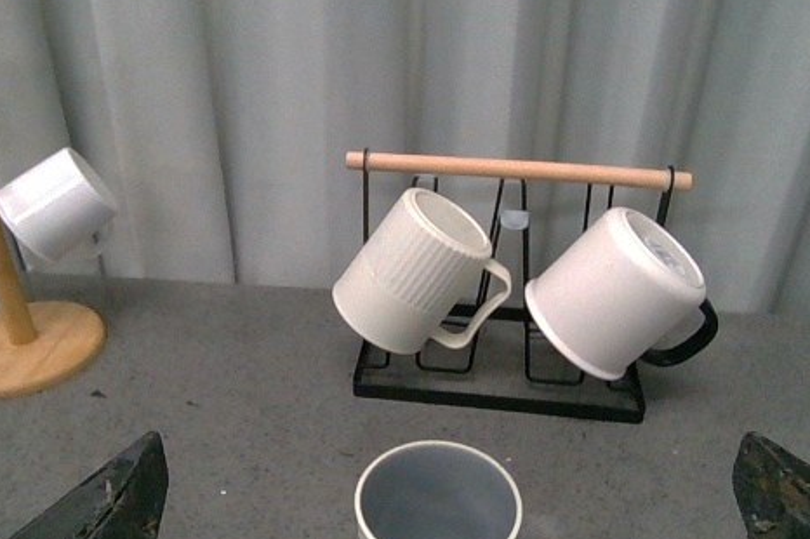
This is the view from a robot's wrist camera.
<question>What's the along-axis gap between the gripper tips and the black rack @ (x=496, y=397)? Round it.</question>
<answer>34 centimeters</answer>
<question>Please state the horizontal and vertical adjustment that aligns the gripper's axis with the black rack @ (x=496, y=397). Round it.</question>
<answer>Right 8 centimeters and down 26 centimeters</answer>
